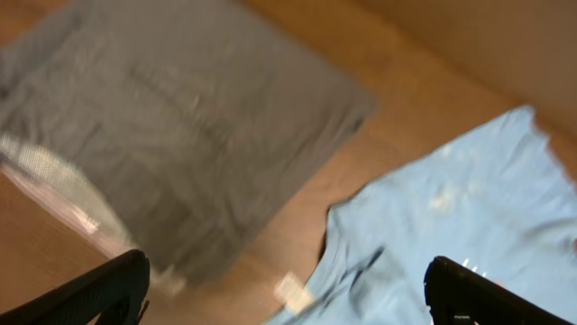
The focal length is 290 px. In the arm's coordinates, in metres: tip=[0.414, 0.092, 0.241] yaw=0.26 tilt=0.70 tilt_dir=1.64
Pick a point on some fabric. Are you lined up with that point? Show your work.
Fabric: pixel (195, 112)
Where the gripper would land if lowered vertically: (253, 242)
Offset right in the image ≈ -0.064 m
Offset up in the image ≈ 0.124 m
Image right, in the arm's axes = (cos(yaw), sin(yaw)) = (cos(0.26), sin(0.26)) = (0.966, 0.257)
Image up, in the arm's axes = (-sin(yaw), cos(yaw)) = (-0.257, 0.966)
Move = offset right × image right + offset up × image up = -0.064 × (0.966, 0.257) + 0.124 × (-0.257, 0.966) = (-0.094, 0.103) m
Goal = tip + move = (0.414, 0.092) + (-0.094, 0.103) = (0.320, 0.195) m
Distance to move = √((-0.094)² + 0.103²) = 0.139 m
Lined up (within 0.02 m)? 0.139 ≥ 0.02, so no
